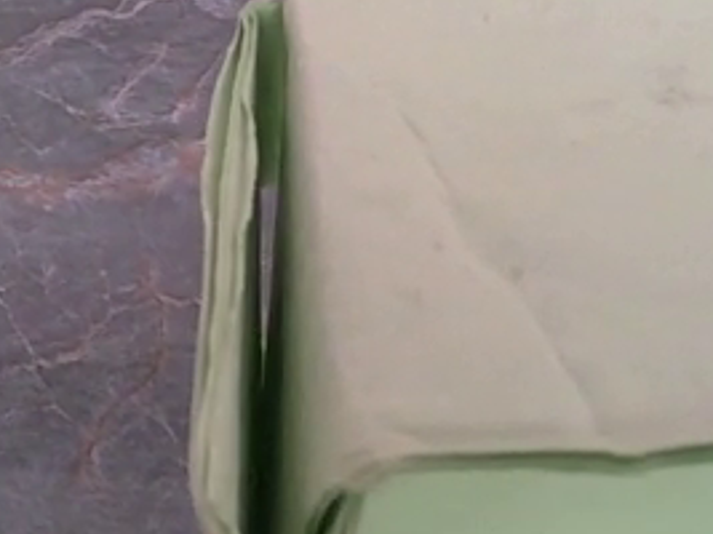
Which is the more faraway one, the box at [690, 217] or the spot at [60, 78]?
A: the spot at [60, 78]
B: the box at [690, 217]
A
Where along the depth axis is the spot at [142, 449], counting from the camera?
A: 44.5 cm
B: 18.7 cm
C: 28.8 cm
B
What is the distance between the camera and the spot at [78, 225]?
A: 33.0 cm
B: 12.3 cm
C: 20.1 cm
C
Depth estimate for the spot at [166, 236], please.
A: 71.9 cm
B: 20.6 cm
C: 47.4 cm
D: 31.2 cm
B
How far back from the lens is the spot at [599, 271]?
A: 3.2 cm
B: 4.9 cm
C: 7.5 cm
C
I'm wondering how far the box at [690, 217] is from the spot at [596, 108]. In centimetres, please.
1.2 cm
